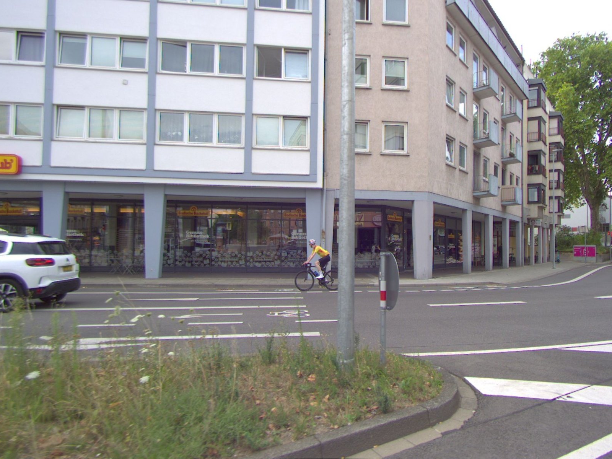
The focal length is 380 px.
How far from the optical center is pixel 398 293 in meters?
10.9

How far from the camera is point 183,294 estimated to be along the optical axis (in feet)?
35.6

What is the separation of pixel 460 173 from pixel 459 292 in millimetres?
9800

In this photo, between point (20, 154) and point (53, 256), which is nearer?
point (53, 256)

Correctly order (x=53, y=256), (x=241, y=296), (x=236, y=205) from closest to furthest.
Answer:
(x=53, y=256)
(x=241, y=296)
(x=236, y=205)

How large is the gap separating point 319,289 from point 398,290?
2544 mm

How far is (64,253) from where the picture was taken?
8.71m

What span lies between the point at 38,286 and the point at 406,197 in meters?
13.2

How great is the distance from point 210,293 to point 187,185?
261 inches

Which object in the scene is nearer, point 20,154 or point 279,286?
point 279,286

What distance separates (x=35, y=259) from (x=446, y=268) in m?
19.8

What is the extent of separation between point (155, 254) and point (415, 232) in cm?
1106

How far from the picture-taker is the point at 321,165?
1625 cm

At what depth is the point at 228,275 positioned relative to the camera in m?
15.8

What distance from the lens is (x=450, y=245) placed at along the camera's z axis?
26.0m

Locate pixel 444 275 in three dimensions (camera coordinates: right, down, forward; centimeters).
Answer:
(636, 204, 1691)

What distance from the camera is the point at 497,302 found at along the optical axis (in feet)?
29.7

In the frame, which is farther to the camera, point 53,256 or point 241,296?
point 241,296

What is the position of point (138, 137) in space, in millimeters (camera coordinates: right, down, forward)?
(-6741, -3587, 15698)

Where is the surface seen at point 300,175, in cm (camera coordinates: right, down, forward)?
(-21, -217, 1573)

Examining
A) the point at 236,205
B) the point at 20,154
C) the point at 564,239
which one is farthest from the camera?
the point at 564,239

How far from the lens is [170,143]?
15602 millimetres

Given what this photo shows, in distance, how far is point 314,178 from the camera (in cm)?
1578
